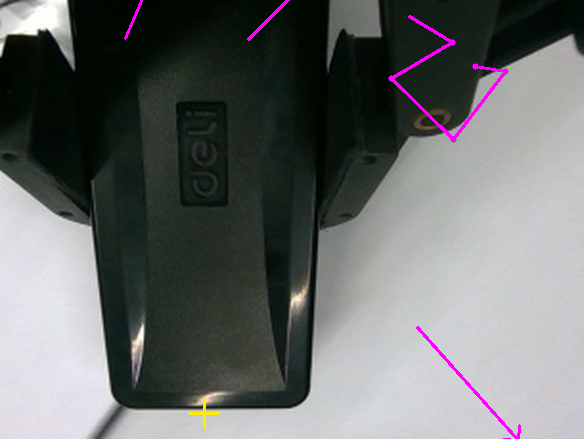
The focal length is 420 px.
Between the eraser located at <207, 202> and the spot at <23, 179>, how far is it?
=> Straight line: 3.2 cm.
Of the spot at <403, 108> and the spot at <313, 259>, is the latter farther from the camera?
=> yes
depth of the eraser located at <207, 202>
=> The camera is 7.8 cm from the eraser located at <207, 202>.
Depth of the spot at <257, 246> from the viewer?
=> Roughly 8.2 cm from the viewpoint.
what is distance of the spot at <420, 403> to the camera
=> Depth: 15.5 cm.
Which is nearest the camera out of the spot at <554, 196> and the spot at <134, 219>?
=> The spot at <134, 219>, it seems.
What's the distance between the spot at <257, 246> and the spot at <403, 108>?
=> 3.7 cm or so.
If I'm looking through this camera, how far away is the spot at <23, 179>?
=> Maybe 6.7 cm.
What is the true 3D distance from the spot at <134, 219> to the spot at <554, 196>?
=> About 13.0 cm, straight-line.
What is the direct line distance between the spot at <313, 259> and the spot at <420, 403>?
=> The distance is about 9.9 cm.
